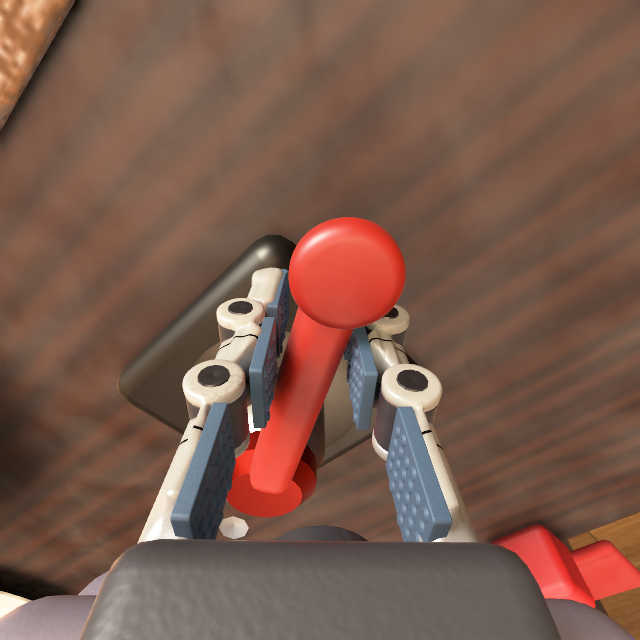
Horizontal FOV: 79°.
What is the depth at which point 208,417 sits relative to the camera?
8.5 cm

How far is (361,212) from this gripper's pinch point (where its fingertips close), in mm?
58

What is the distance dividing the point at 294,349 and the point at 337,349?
0.042 ft

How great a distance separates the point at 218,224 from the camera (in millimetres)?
171

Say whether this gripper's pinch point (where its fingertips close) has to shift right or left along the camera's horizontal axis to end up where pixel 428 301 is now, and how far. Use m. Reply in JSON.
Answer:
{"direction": "right", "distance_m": 0.056}

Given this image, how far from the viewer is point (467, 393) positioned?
0.747 feet

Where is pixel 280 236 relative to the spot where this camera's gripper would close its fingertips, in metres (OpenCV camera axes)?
(-0.015, -0.037, 0.032)

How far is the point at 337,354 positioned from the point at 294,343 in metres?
0.013

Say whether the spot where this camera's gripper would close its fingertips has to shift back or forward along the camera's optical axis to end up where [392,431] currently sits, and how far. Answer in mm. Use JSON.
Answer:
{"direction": "back", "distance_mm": 45}

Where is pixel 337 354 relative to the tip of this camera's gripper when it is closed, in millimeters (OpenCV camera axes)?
(8, 10, -26)

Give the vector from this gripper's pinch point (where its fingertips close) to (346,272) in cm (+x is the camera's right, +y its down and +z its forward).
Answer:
(0.9, -1.1, -4.5)

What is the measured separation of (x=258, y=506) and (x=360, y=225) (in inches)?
5.16

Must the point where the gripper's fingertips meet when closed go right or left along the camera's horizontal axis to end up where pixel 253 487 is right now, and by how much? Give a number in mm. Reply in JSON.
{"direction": "left", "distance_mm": 25}

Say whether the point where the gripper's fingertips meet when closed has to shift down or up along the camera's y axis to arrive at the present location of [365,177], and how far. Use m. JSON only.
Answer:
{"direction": "up", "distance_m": 0.059}

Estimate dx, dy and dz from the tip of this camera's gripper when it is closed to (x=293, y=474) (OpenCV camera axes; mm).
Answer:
(-8, 59, 9)

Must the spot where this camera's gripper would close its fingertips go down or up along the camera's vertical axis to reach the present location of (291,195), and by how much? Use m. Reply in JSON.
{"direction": "up", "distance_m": 0.052}

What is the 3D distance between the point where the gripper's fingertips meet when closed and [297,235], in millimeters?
51

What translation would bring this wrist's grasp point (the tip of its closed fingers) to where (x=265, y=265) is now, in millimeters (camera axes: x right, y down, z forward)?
(-21, -23, 25)

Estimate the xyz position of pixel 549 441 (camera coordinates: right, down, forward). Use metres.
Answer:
(0.148, 0.079, 0.252)

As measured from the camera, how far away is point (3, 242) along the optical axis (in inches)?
6.88
